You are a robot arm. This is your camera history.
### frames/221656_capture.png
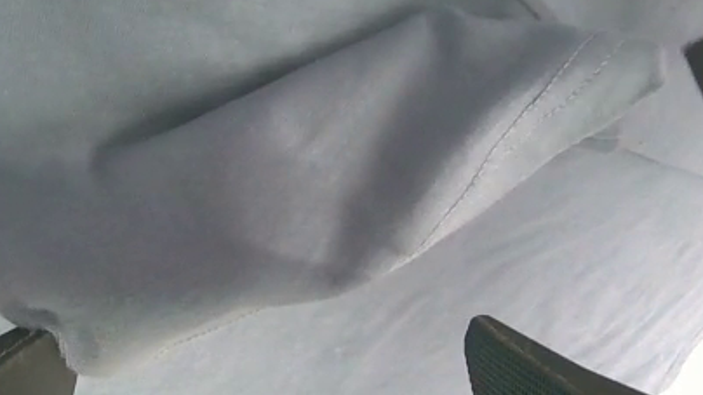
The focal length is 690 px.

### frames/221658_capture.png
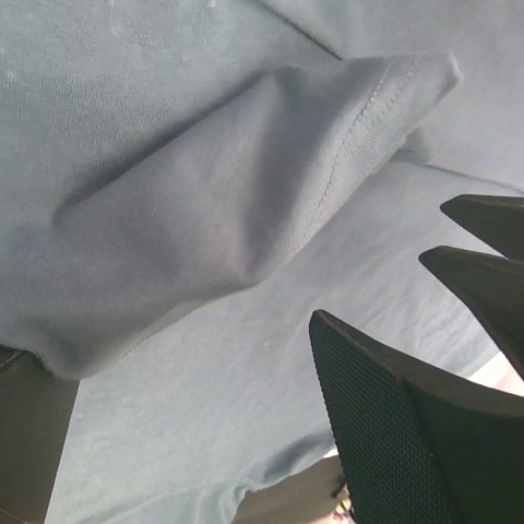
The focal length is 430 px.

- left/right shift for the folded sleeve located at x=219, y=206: right 0.7 centimetres
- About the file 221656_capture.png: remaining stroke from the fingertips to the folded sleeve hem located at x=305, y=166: 3.3 centimetres
